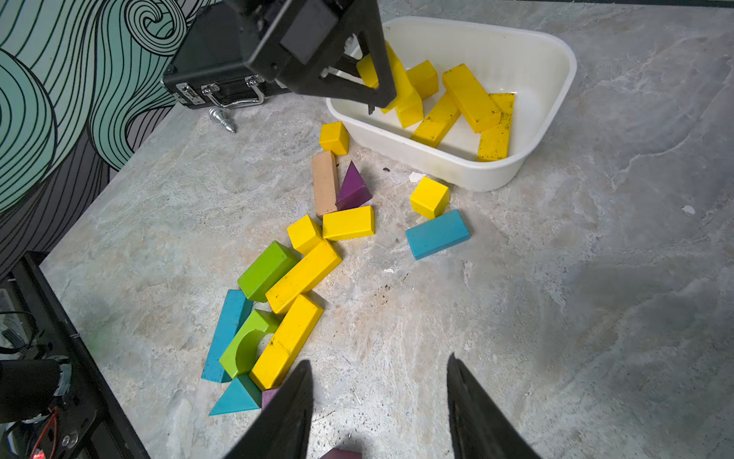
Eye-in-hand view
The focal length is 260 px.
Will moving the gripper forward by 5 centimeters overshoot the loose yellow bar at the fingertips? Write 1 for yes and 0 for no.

0

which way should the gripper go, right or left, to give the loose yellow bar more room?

right

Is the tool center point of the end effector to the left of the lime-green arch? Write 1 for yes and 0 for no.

0

